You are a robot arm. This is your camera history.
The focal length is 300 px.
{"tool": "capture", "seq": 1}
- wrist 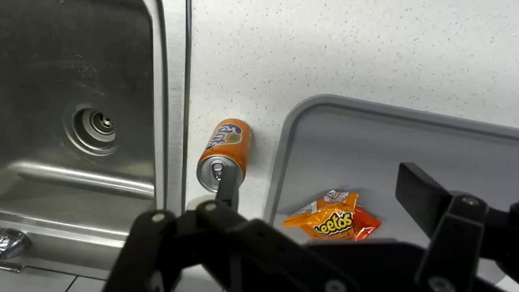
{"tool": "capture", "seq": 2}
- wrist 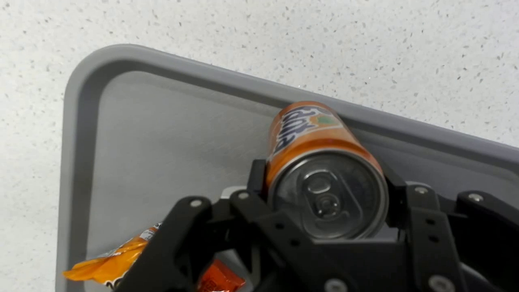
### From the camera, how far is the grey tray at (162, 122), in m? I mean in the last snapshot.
approx. 0.249 metres

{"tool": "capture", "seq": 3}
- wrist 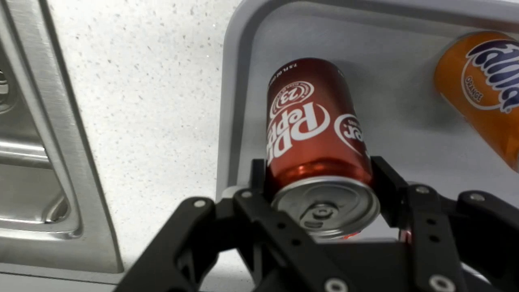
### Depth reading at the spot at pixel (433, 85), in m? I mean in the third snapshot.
approx. 0.243 metres

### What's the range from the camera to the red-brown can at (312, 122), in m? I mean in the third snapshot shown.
approx. 0.151 metres

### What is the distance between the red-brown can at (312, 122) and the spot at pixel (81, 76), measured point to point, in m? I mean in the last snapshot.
approx. 0.212 metres

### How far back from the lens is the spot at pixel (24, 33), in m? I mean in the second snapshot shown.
approx. 0.236 metres

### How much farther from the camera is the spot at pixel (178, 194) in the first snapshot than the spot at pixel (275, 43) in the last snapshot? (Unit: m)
0.254 metres

